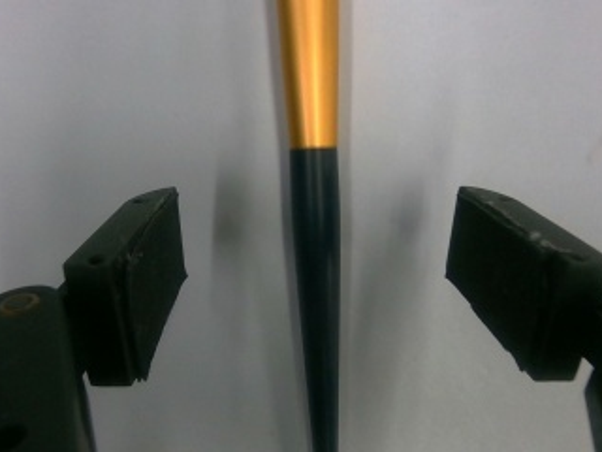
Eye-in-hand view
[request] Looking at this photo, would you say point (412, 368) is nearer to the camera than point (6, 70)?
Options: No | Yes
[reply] No
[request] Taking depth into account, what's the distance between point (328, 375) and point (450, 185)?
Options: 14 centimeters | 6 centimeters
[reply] 6 centimeters
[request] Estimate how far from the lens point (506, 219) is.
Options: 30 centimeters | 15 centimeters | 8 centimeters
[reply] 8 centimeters
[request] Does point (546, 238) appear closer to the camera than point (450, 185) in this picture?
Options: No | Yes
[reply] Yes
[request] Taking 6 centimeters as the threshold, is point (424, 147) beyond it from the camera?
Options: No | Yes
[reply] Yes
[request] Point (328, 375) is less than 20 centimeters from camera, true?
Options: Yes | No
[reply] Yes
